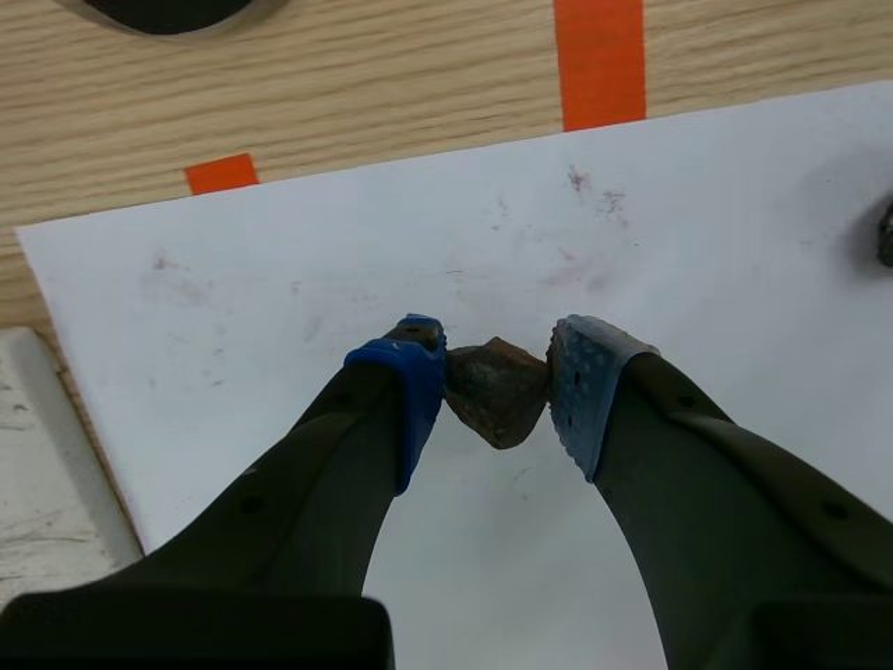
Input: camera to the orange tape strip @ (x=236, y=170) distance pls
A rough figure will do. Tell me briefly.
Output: The distance from the camera to the orange tape strip @ (x=236, y=170) is 15 cm.
